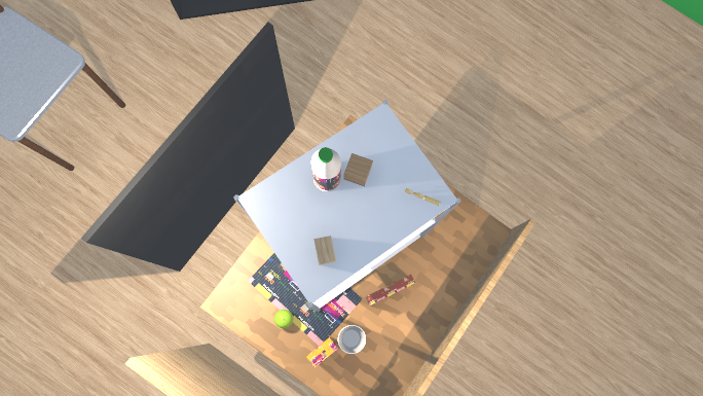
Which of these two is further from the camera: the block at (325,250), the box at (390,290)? The box, by depth.
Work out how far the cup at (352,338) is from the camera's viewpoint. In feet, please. It's roughly 5.9 ft from the lens.
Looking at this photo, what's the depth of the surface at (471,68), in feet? 9.2 ft, roughly.
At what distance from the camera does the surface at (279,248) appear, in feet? About 4.2 ft from the camera.
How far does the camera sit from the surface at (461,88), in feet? The camera is 9.1 ft from the surface at (461,88).
